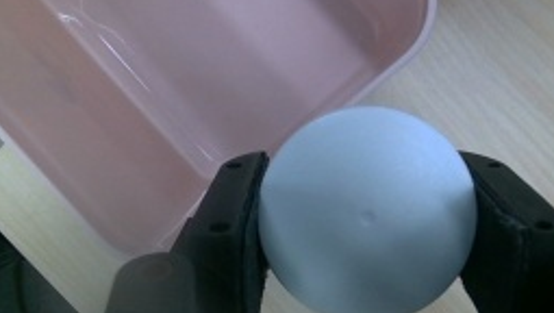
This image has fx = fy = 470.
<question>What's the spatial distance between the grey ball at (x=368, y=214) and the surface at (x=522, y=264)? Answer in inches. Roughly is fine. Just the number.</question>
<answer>1</answer>
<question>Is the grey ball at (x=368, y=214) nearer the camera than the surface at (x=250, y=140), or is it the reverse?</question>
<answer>grey ball at (x=368, y=214)</answer>
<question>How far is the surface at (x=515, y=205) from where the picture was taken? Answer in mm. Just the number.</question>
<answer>76</answer>
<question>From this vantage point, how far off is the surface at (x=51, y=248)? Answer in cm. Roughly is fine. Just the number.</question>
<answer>33</answer>
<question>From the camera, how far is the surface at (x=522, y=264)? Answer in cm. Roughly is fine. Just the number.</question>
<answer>7</answer>
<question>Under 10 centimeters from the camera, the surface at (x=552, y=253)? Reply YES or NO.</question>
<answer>YES</answer>
